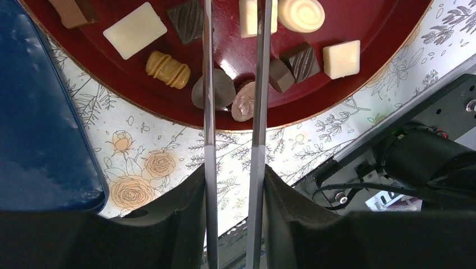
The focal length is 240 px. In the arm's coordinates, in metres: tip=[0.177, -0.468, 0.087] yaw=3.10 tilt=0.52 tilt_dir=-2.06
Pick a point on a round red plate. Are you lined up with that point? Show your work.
Round red plate: at (379, 22)
Spot straight below the gripper: (235, 167)
Offset right in the picture ≈ 0.140 m
Offset up in the picture ≈ 0.087 m
Picture right, in the arm's axes = (cos(yaw), sin(yaw)) = (cos(3.10), sin(3.10)) = (-0.999, 0.042)
Picture up, in the arm's axes = (-sin(yaw), cos(yaw)) = (-0.042, -0.999)
Move = offset right * picture right + offset up * picture up = 0.140 * (-0.999, 0.042) + 0.087 * (-0.042, -0.999) = (-0.144, -0.081) m
Goal = tip + move = (0.177, -0.468) + (-0.144, -0.081) = (0.033, -0.549) m
Length of the move = sqrt((-0.144)^2 + (-0.081)^2) = 0.165 m
Lined up (within 0.02 m)? 0.165 >= 0.02, so no
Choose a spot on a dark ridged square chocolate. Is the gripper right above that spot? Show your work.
Dark ridged square chocolate: at (298, 58)
Spot straight below the gripper: (235, 167)
Offset right in the picture ≈ 0.065 m
Offset up in the picture ≈ 0.059 m
Picture right, in the arm's axes = (cos(yaw), sin(yaw)) = (cos(3.10), sin(3.10)) = (-0.999, 0.042)
Picture up, in the arm's axes = (-sin(yaw), cos(yaw)) = (-0.042, -0.999)
Move = offset right * picture right + offset up * picture up = 0.065 * (-0.999, 0.042) + 0.059 * (-0.042, -0.999) = (-0.067, -0.056) m
Goal = tip + move = (0.177, -0.468) + (-0.067, -0.056) = (0.110, -0.524) m
Length of the move = sqrt((-0.067)^2 + (-0.056)^2) = 0.087 m
Lined up (within 0.02 m)? 0.087 >= 0.02, so no
